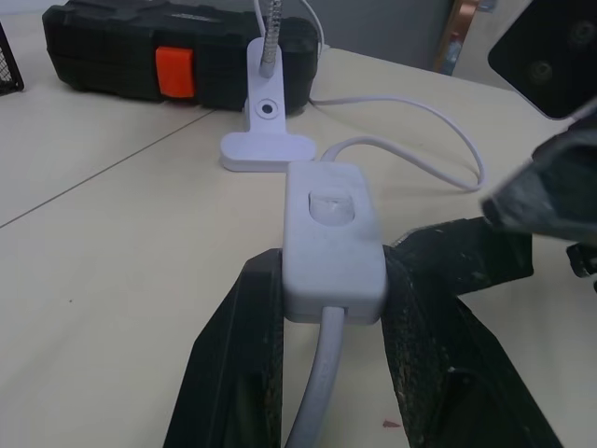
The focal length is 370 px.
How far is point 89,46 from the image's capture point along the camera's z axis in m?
0.307

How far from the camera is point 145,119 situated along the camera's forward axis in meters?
0.323

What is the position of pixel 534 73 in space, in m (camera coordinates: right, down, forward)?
(0.083, -0.053, 0.127)

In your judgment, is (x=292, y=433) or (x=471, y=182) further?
(x=471, y=182)

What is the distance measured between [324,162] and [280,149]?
174mm

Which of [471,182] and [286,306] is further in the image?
[471,182]

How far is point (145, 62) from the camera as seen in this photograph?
1.017 ft

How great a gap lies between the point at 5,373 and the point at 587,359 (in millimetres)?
269

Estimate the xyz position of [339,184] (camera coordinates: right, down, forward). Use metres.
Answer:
(0.011, -0.012, 0.105)

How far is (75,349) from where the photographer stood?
0.160m

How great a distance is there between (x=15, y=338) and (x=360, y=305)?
0.538 feet

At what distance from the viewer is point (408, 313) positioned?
7.1 cm

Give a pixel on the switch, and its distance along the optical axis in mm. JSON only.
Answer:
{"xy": [333, 238], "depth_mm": 88}

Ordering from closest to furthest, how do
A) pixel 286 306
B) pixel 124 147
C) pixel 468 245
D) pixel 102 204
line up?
1. pixel 286 306
2. pixel 468 245
3. pixel 102 204
4. pixel 124 147

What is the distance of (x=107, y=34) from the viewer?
29.9 cm

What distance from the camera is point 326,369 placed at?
0.078 metres

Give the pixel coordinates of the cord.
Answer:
(408,156)

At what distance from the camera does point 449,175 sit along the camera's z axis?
295mm
